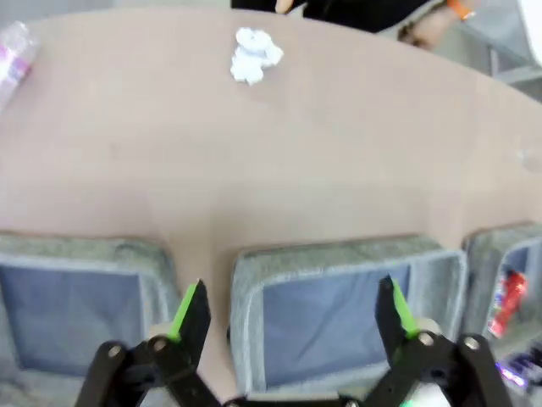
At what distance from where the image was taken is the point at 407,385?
74mm

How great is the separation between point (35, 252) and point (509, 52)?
2318 millimetres

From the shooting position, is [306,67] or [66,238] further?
[306,67]

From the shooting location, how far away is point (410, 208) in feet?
1.30

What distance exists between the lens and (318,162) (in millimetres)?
359

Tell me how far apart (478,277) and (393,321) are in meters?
0.39

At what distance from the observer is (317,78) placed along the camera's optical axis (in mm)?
349

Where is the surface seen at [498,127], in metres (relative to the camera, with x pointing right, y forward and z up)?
(0.407, 0.437, 0.146)

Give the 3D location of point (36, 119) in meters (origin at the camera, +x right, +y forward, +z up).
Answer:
(-0.278, 0.272, 0.105)

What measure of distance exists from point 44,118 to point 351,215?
394mm

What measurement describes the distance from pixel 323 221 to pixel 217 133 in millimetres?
162

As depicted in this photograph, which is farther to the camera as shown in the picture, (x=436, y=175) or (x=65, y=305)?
(x=436, y=175)

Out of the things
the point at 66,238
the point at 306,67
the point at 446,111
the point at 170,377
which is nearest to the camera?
the point at 170,377

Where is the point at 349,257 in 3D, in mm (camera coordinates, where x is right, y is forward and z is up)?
(79, 312, -51)

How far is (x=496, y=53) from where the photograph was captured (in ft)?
4.58

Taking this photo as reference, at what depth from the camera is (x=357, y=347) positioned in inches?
15.49

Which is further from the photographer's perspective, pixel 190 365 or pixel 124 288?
pixel 124 288

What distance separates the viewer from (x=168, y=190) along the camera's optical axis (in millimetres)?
321

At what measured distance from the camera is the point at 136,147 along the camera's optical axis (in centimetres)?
30.8

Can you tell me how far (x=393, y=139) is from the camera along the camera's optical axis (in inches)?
15.01

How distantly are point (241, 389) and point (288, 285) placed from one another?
13.3 centimetres

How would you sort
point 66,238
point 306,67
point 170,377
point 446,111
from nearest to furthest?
point 170,377
point 66,238
point 306,67
point 446,111

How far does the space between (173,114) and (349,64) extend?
0.23 m
